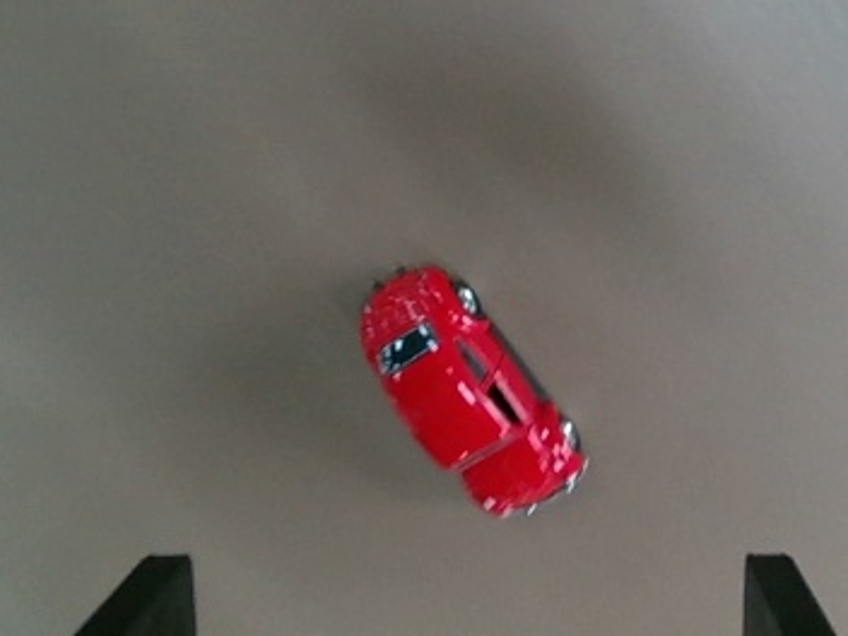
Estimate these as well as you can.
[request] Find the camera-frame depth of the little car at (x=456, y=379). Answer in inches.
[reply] 12.6 inches
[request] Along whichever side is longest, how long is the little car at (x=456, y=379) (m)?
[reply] 0.098 meters
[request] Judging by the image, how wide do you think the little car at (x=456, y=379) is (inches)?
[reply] 1.7 inches
